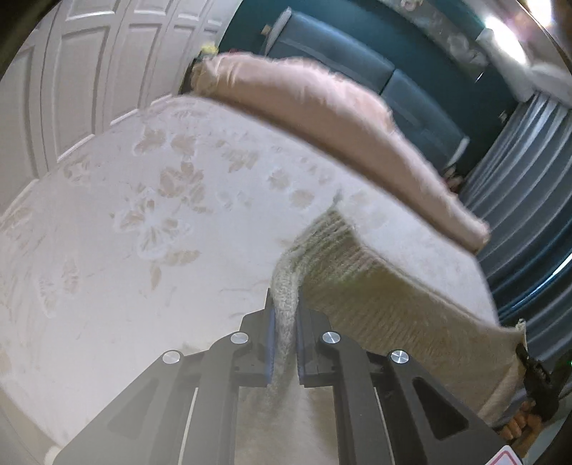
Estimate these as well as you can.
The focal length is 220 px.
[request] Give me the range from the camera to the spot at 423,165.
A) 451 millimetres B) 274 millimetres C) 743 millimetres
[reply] C
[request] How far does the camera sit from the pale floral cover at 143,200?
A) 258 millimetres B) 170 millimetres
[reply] A
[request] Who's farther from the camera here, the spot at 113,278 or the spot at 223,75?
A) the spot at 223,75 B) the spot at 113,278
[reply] A
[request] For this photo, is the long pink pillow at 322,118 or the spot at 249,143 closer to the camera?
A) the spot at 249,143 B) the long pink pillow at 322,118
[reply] A
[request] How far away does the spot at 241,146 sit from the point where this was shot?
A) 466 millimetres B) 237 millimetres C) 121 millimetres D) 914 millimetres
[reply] A
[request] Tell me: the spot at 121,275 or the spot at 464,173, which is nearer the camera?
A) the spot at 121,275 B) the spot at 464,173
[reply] A
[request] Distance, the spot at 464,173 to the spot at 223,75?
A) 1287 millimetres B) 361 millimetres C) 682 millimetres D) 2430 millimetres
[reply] D
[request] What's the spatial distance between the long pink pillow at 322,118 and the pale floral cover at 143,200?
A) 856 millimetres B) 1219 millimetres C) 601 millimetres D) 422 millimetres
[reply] C
